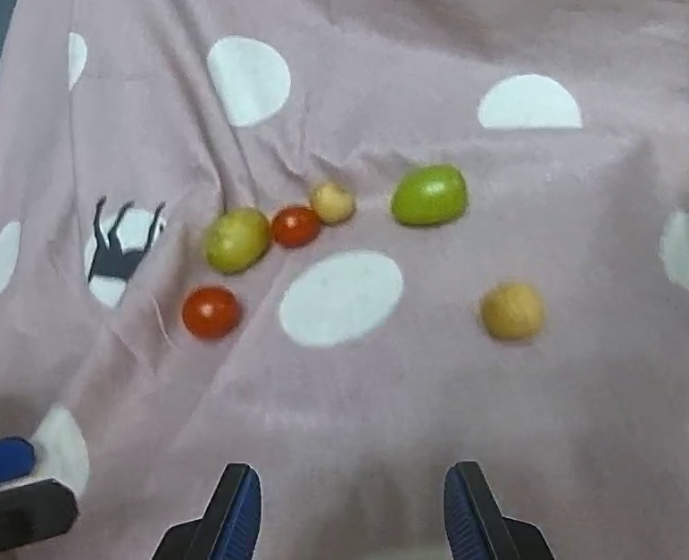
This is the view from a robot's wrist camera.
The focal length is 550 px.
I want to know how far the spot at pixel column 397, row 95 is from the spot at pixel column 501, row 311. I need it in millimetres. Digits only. 197
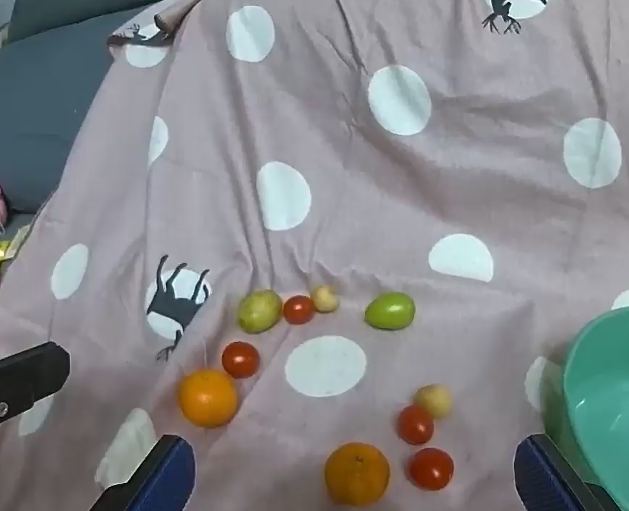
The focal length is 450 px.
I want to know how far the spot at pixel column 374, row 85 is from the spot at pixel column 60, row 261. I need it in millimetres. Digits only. 409
